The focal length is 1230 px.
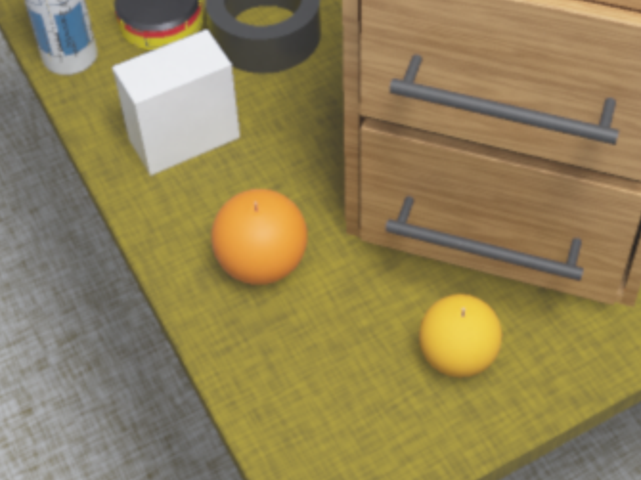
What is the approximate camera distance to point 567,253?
97.3 centimetres

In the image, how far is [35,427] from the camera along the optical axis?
1.937 meters

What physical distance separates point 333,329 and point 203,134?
225 mm

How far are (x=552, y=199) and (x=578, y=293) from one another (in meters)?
0.120

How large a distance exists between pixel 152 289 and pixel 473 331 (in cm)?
27.9

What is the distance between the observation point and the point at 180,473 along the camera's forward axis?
1.887 m

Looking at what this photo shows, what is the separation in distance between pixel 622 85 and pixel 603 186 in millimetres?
109

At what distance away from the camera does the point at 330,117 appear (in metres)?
1.150

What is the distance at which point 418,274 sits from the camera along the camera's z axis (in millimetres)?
1047

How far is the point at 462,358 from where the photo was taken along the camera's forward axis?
94.8cm

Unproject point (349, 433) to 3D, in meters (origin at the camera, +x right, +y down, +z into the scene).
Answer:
(0.022, 0.150, 0.964)

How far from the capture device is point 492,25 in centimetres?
80.1

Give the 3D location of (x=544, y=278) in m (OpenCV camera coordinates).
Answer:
(0.184, 0.032, 1.010)

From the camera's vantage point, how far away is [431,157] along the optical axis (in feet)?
3.057

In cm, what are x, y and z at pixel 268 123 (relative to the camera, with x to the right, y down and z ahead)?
(-4.8, -10.9, 114.8)

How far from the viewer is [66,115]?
1.159 metres
